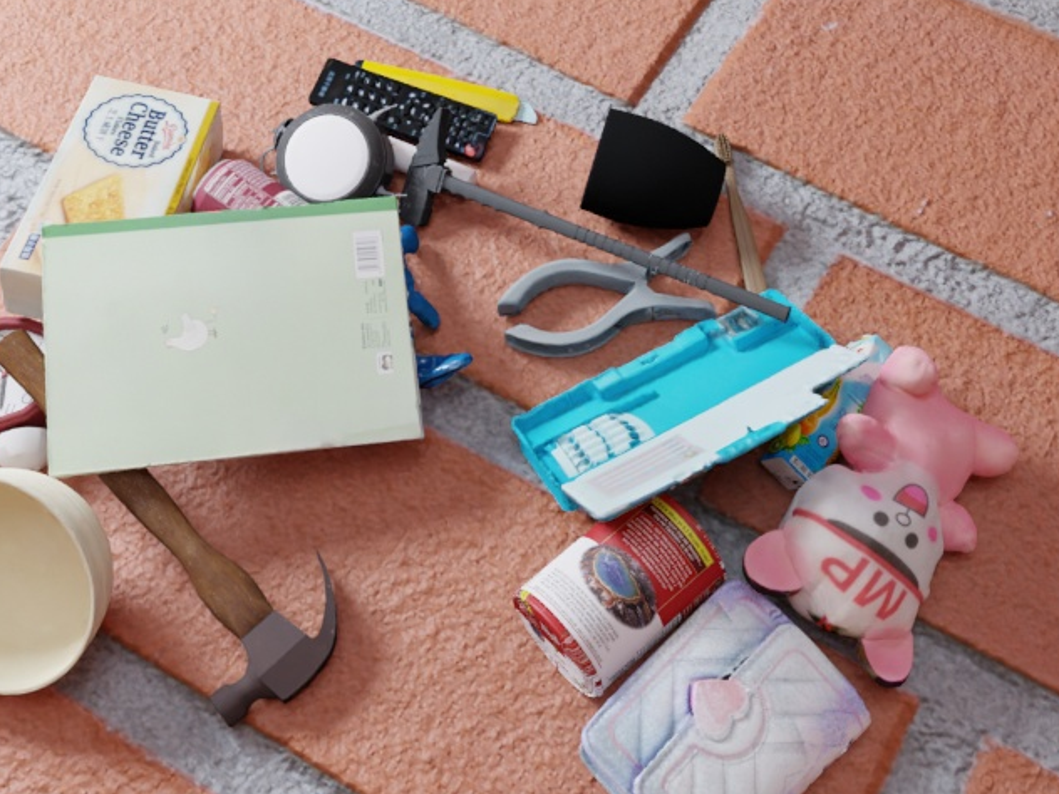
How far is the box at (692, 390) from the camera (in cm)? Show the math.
Edge pixels: (556, 503), (871, 342)
Physical size ~ 24.5 cm
Size in pixels = sqrt((871 - 556)**2 + (503 - 342)**2) = 354 px
Focal length ~ 1540 px
Depth = focal length * physical size / size in pixels = 1540 * 24.5 / 354 = 106.6 cm
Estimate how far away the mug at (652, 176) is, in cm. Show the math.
Edge pixels: (592, 160), (719, 198)
Physical size ~ 10.5 cm
Size in pixels = sqrt((719 - 592)**2 + (198 - 160)**2) = 133 px
Depth = focal length * physical size / size in pixels = 1540 * 10.5 / 133 = 121.6 cm
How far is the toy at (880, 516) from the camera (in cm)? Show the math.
Edge pixels: (925, 353), (755, 587)
Physical size ~ 19.7 cm
Size in pixels = sqrt((925 - 755)**2 + (587 - 353)**2) = 289 px
Depth = focal length * physical size / size in pixels = 1540 * 19.7 / 289 = 105.0 cm
